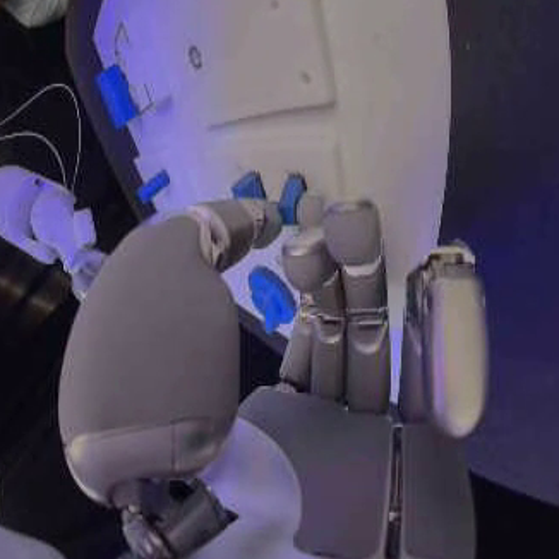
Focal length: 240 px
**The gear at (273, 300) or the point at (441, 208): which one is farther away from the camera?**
The gear at (273, 300)

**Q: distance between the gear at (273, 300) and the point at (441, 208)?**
16.4 cm

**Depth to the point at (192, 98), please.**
14.2 cm

